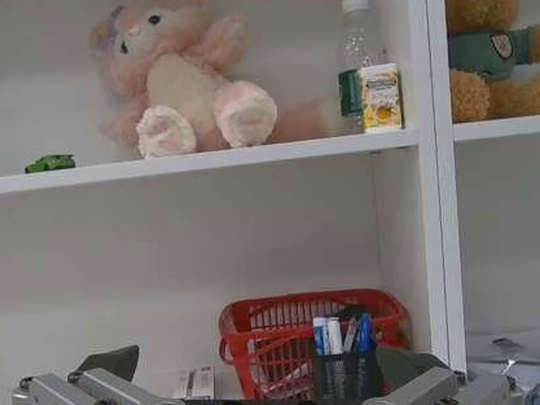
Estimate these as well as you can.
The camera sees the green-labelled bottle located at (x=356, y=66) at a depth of 66.6 cm.
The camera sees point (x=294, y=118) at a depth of 74.4 cm.
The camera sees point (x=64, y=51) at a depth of 79.5 cm.
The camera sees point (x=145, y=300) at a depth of 81.9 cm.
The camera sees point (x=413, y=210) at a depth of 61.6 cm.
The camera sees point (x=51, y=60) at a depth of 79.5 cm.
